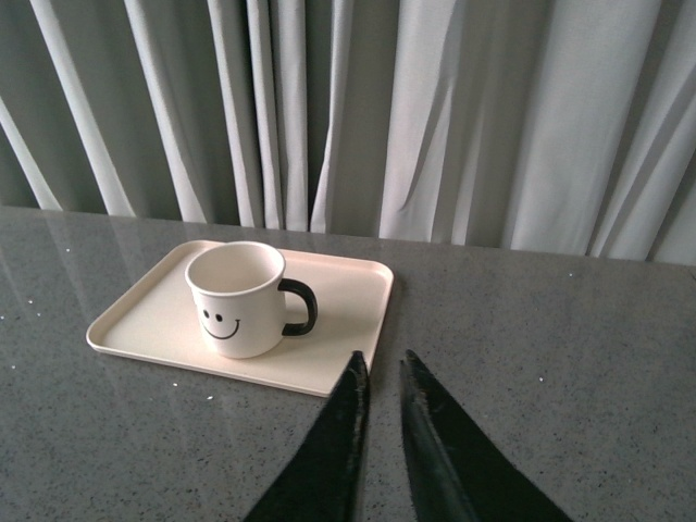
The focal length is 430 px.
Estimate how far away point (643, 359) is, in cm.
43.3
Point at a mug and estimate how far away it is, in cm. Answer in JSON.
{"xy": [235, 280], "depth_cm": 46.8}
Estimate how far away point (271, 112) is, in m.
0.568
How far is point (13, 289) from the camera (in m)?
0.538
